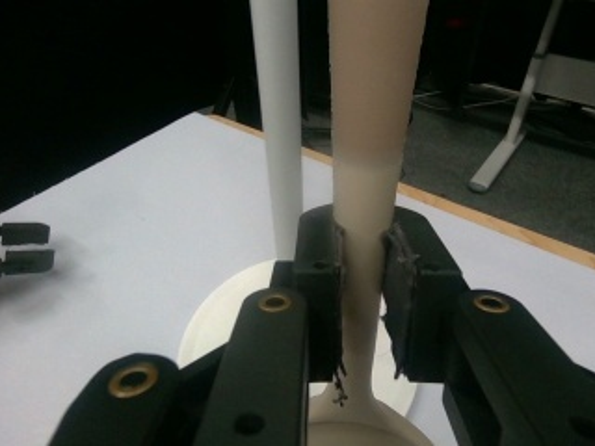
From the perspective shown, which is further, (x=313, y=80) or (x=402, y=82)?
(x=313, y=80)

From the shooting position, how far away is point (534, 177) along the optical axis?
1.57 meters

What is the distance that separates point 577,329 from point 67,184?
2.061ft

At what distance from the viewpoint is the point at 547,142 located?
174.5 centimetres

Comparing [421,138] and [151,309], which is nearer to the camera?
[151,309]

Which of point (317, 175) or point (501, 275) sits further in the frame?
point (317, 175)

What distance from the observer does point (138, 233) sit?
0.49m

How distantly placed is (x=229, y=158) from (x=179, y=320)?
27.5 cm

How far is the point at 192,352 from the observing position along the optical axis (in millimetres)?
357

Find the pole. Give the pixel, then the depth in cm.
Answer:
(276, 121), 19.7 cm

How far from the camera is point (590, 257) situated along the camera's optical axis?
43.8 centimetres

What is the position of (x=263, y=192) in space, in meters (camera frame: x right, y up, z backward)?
(-0.044, 0.040, -0.534)

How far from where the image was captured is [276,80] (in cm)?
18.2

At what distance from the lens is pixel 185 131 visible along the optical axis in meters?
0.66

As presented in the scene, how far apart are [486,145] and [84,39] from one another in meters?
1.56

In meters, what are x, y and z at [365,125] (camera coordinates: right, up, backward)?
(0.012, 0.018, -0.073)

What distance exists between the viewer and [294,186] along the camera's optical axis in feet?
0.74

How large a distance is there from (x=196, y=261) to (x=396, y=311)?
392 mm
